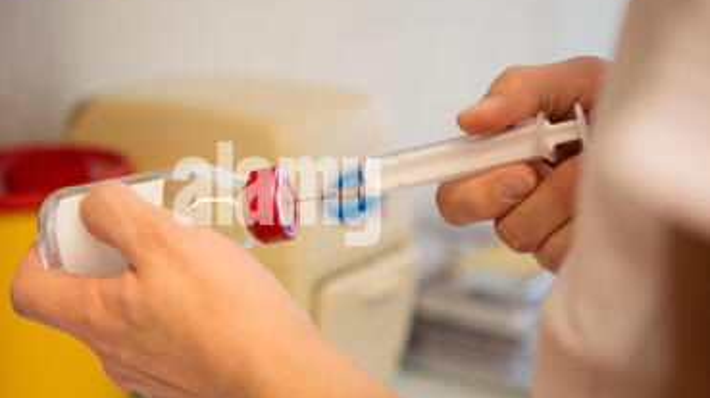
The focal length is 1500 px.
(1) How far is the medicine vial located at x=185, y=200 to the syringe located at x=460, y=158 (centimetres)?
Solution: The distance of the medicine vial located at x=185, y=200 from the syringe located at x=460, y=158 is about 13.0cm.
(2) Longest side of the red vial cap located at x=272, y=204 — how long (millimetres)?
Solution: The maximum extent of the red vial cap located at x=272, y=204 is roughly 33mm.
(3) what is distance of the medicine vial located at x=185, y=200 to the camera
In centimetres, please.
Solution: From the lens, the medicine vial located at x=185, y=200 is about 70.5cm away.
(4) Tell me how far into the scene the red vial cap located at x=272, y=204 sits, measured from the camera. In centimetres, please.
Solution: The range from the camera to the red vial cap located at x=272, y=204 is 66.2cm.
